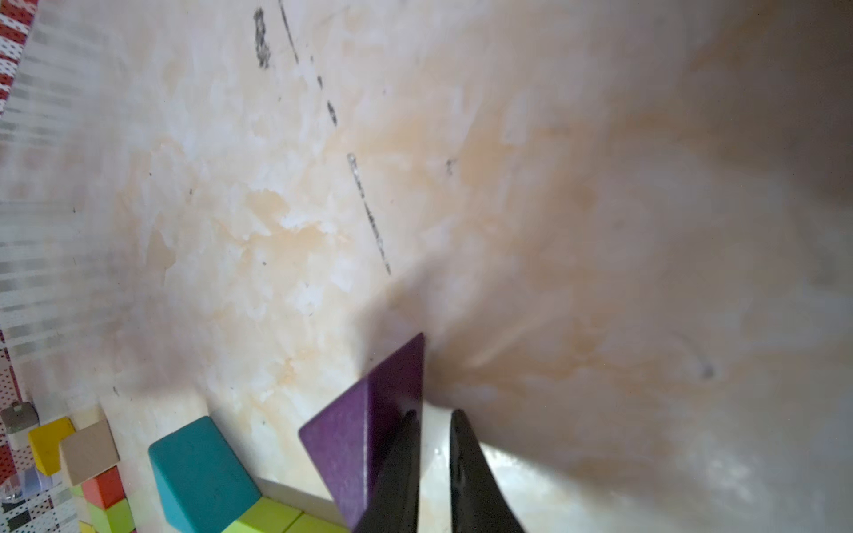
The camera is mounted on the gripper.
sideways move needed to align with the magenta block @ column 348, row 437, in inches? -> 0.9in to the left
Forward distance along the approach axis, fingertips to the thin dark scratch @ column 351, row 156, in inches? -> 1.9in
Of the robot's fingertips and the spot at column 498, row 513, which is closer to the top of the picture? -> the robot's fingertips
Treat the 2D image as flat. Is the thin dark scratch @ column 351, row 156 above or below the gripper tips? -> above
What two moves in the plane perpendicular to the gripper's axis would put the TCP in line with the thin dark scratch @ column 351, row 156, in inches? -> 1.1in to the left / 2.8in up
